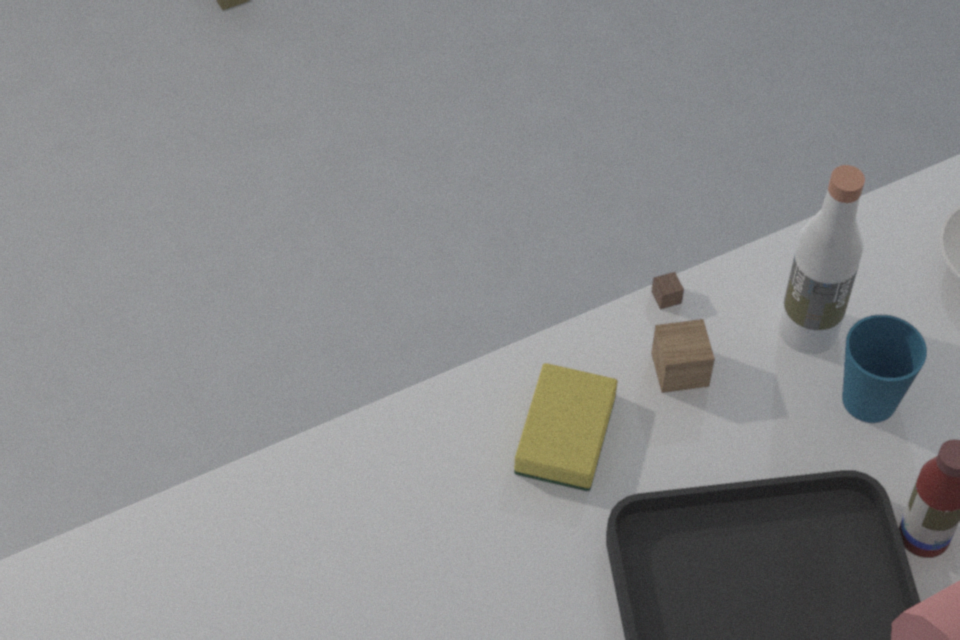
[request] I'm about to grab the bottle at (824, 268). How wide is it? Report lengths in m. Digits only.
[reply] 0.06
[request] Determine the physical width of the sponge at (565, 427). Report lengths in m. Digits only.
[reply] 0.07
